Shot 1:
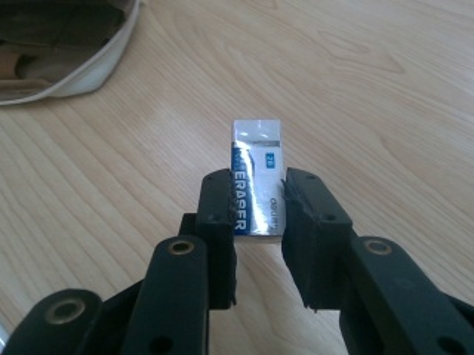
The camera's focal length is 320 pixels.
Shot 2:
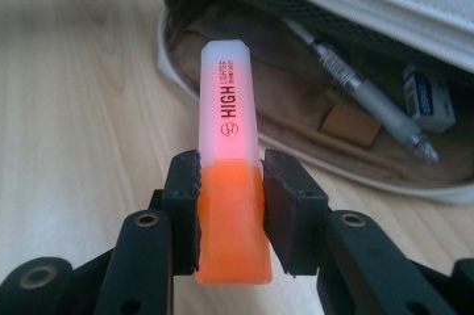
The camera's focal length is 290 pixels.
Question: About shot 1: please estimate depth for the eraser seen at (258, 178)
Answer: 96 mm

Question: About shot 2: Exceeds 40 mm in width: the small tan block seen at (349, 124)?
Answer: No

